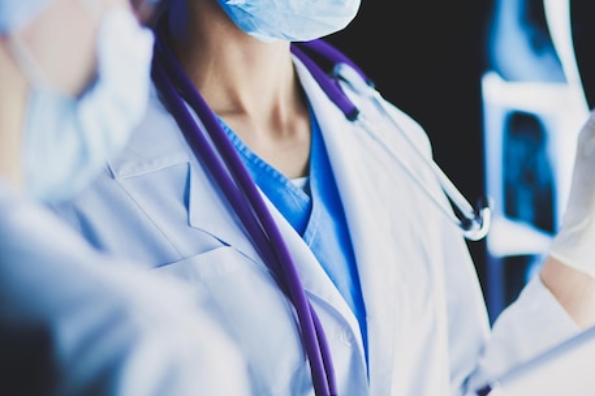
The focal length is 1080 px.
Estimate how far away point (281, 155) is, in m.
1.17
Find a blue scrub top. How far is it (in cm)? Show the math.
Position in the image: (313, 215)
Endpoints: (221, 121), (365, 345)
Size in pixels = √((365 - 221)² + (345 - 121)²) = 266 px
Real size ≈ 27.5 cm
Distance from the camera = focal length × real size / size in pixels = 1080 × 27.5 / 266 = 111.7 cm
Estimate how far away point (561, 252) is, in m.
1.19
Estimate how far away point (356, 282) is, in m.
1.11
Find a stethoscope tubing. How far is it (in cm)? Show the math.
Position in the image: (246, 209)
Endpoints: (158, 42), (335, 394)
Size in pixels = √((335 - 158)² + (394 - 42)²) = 394 px
Real size ≈ 37.7 cm
Distance from the camera = focal length × real size / size in pixels = 1080 × 37.7 / 394 = 103.3 cm
